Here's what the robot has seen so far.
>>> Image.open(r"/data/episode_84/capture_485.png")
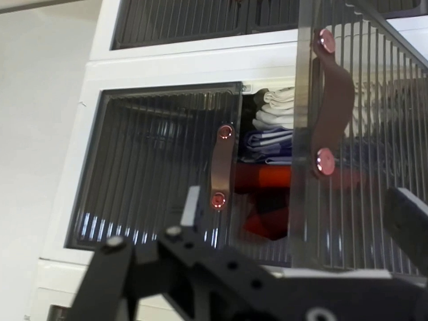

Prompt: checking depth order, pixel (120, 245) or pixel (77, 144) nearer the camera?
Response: pixel (120, 245)

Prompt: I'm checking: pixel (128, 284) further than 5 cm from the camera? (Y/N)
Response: Y.

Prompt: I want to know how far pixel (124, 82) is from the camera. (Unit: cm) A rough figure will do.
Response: 42

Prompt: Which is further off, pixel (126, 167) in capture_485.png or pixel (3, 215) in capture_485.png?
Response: pixel (3, 215) in capture_485.png

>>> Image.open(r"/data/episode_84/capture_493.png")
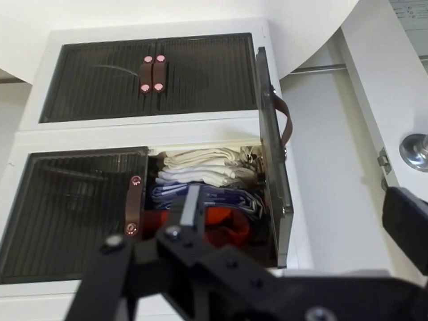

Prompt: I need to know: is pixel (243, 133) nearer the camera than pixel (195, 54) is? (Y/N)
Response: Y.

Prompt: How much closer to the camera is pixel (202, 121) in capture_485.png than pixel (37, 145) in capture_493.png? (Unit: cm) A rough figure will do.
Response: 17

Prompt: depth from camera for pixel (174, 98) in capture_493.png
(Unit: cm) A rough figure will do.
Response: 59

